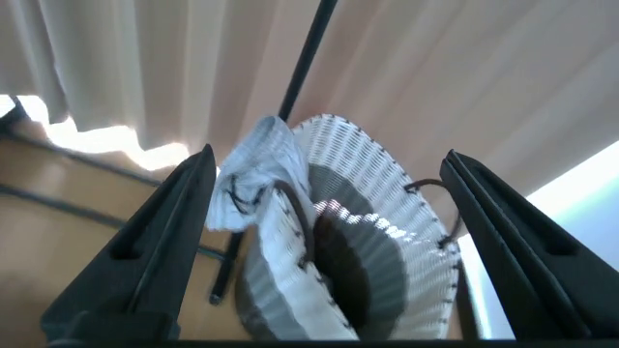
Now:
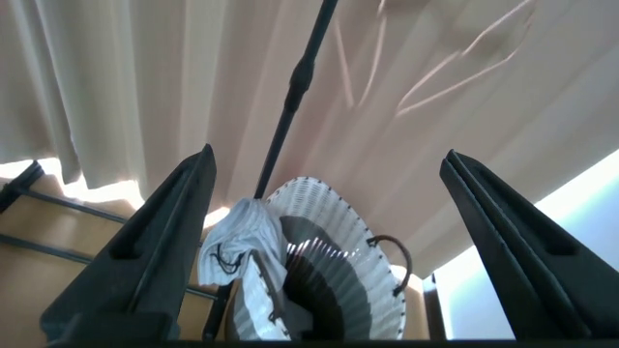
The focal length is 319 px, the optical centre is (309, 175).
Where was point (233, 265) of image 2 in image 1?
[250, 204]
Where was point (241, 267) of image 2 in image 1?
[260, 207]
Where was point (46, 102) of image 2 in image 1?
[24, 20]
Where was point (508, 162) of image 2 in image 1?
[572, 101]
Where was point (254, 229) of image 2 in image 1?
[280, 155]
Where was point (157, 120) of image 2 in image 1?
[157, 44]
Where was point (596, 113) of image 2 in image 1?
out of view
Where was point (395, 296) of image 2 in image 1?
[441, 248]
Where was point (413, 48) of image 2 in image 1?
out of view
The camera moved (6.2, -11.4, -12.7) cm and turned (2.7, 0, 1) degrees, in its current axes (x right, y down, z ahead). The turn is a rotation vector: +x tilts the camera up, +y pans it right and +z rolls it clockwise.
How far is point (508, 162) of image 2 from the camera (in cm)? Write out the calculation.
Same point in image 1: (572, 101)
Lens distortion: small
With the camera's turn undone = (572, 101) rotated by (-2.7, 0, -1) degrees = (568, 112)
Shift in x = 568 − 508 = 60 px
Pixels from centre = 568 − 309 = 259 px
Depth = (focal length × move right − pixels from centre × move ahead) ÷ shift = (319 × 6.2 − 259 × (-12.7)) ÷ 60 = (1977.8 − (-3289.3)) ÷ 60 = 5267.1 ÷ 60 = 87.8 cm
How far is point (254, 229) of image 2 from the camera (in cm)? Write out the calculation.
Same point in image 1: (280, 155)
Lens distortion: small
With the camera's turn undone = (280, 155) rotated by (-2.7, 0, -1) degrees = (280, 171)
Shift in y = 171 − 229 = -58 px
Pixels from centre = 171 − 175 = -4 px
Depth = (focal length × move down − pixels from centre × move ahead) ÷ shift = (319 × (-11.4) − (-4) × (-12.7)) ÷ (-58) = (-3636.6 − 50.8) ÷ (-58) = -3687.4 ÷ (-58) = 63.6 cm
